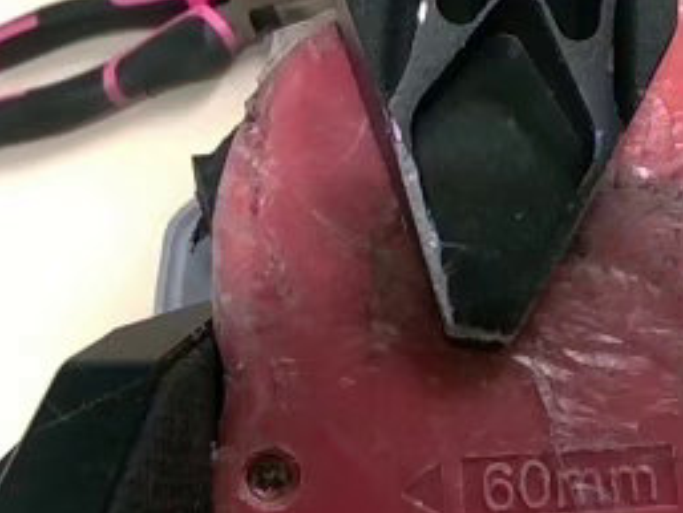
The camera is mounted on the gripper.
Query: Compute the norm of the vector from the surface at (x=112, y=267) to the surface at (x=120, y=509).
Result: approx. 24.8cm
Query: Checking: how far is the surface at (x=554, y=91) from my camera right now?
Result: approx. 8.1cm
Query: Say whether the surface at (x=51, y=30) sits closer to the lens than the surface at (x=657, y=269) does. Yes or no?
Result: no
Query: Depth reading at the surface at (x=9, y=490)?
Result: approx. 7.0cm
Query: distance camera the surface at (x=532, y=495)
Result: approx. 8.2cm
